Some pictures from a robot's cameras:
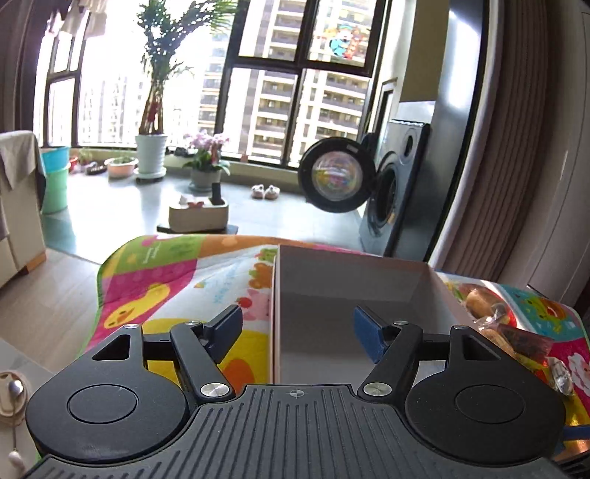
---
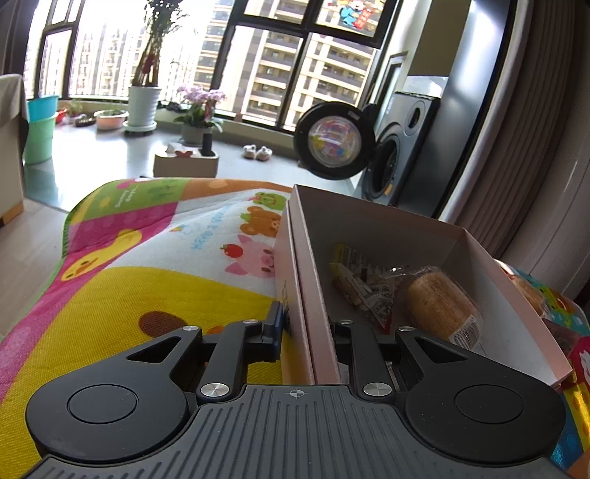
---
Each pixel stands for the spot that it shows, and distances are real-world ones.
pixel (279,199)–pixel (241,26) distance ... 245 cm
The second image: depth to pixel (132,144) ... 173 cm
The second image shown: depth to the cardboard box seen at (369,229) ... 24 cm
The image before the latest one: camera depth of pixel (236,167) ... 246 cm
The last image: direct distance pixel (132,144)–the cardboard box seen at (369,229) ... 212 cm
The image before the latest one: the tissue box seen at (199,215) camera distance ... 100 cm
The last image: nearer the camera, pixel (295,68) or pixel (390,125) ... Pixel (390,125)
